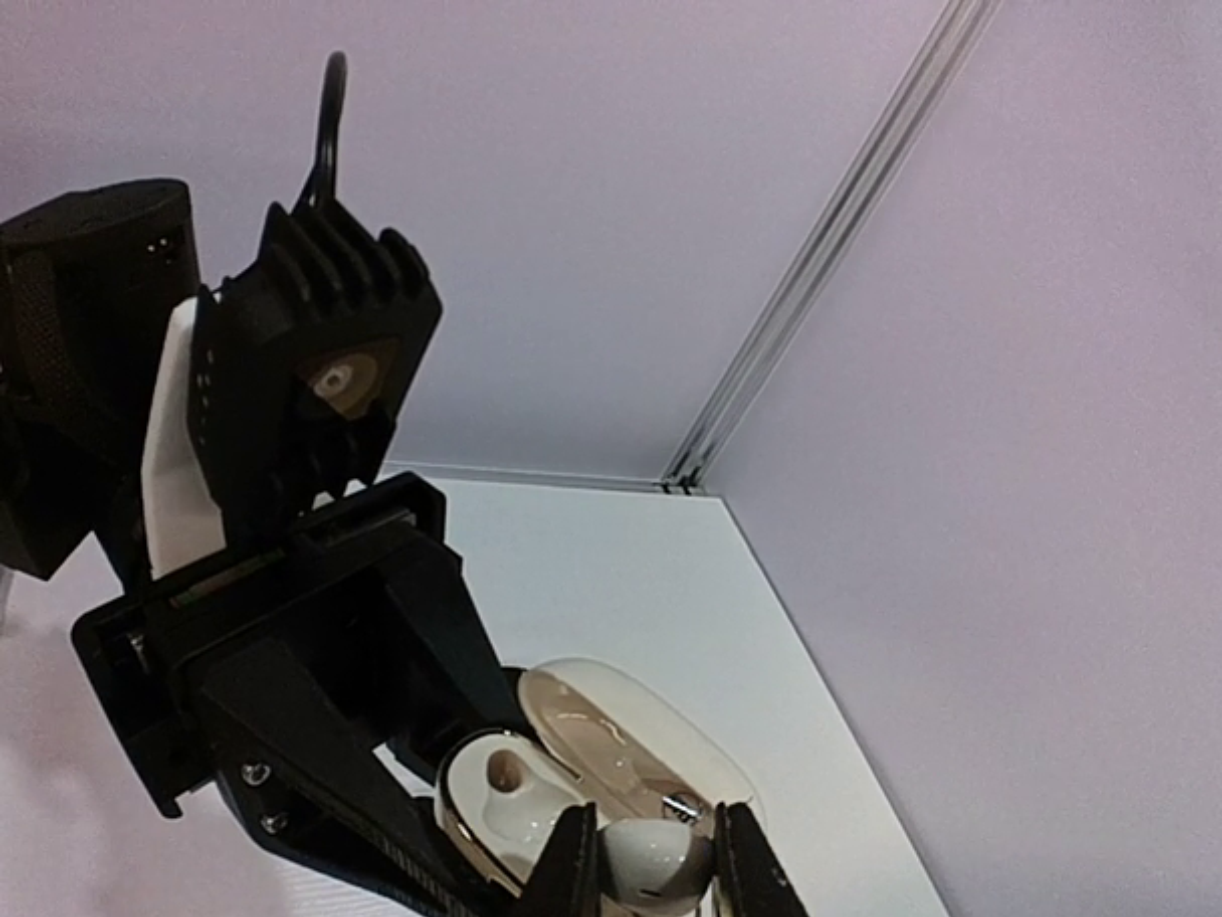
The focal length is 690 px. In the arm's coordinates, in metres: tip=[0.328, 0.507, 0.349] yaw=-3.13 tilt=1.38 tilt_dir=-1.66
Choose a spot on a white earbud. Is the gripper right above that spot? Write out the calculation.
White earbud: pixel (658, 865)
Spot straight below the gripper: (654, 834)
Offset right in the picture ≈ -0.004 m
Offset up in the picture ≈ -0.009 m
Picture right, in the arm's axes = (cos(yaw), sin(yaw)) = (cos(-3.13), sin(-3.13)) = (-1.000, -0.012)
Picture up, in the arm's axes = (-sin(yaw), cos(yaw)) = (0.012, -1.000)
Move = offset right × picture right + offset up × picture up = -0.004 × (-1.000, -0.012) + (-0.009) × (0.012, -1.000) = (0.004, 0.009) m
Goal = tip + move = (0.328, 0.507) + (0.004, 0.009) = (0.332, 0.516) m
Length of the move = √(0.004² + 0.009²) = 0.010 m
Lined up (within 0.02 m)? 0.010 < 0.02, so yes
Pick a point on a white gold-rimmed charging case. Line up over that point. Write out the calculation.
White gold-rimmed charging case: pixel (624, 753)
Spot straight below the gripper: (654, 834)
Offset right in the picture ≈ -0.003 m
Offset up in the picture ≈ 0.018 m
Picture right, in the arm's axes = (cos(yaw), sin(yaw)) = (cos(-3.13), sin(-3.13)) = (-1.000, -0.012)
Picture up, in the arm's axes = (-sin(yaw), cos(yaw)) = (0.012, -1.000)
Move = offset right × picture right + offset up × picture up = -0.003 × (-1.000, -0.012) + 0.018 × (0.012, -1.000) = (0.003, -0.018) m
Goal = tip + move = (0.328, 0.507) + (0.003, -0.018) = (0.331, 0.489) m
Length of the move = √(0.003² + (-0.018)²) = 0.018 m
Lined up before moving (within 0.02 m)? 0.018 < 0.02, so yes
